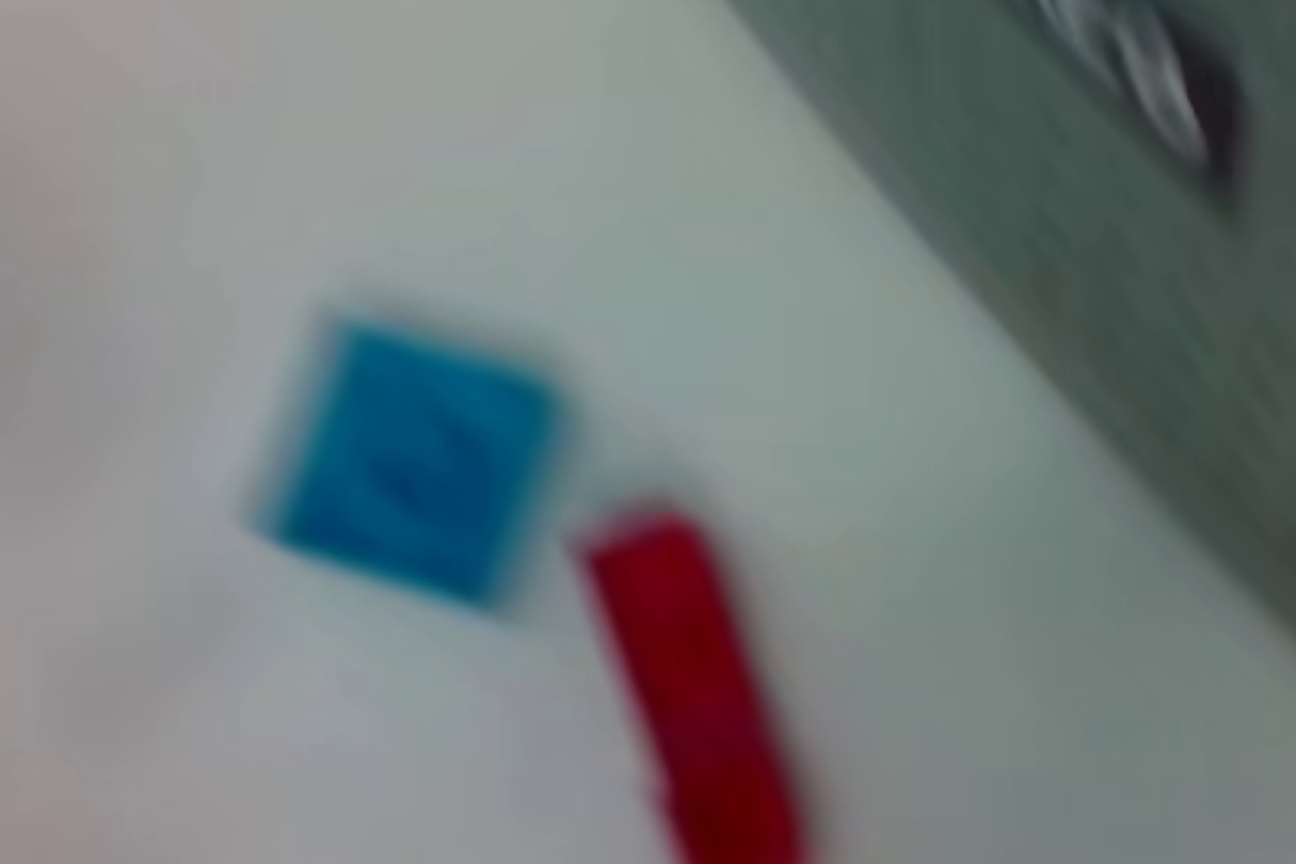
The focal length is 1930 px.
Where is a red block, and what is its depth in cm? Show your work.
Location: (728, 795)
Opposite edges: (640, 720), (759, 682)
Apparent size = √((759 - 640)² + (720 - 682)²) = 125 px
True size ≈ 1.6 cm
Distance from the camera = focal length · true size / apparent size = 1930 · 1.6 / 125 = 24.7 cm
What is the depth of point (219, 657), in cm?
25.6
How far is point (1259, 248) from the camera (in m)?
0.162
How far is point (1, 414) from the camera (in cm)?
26.6
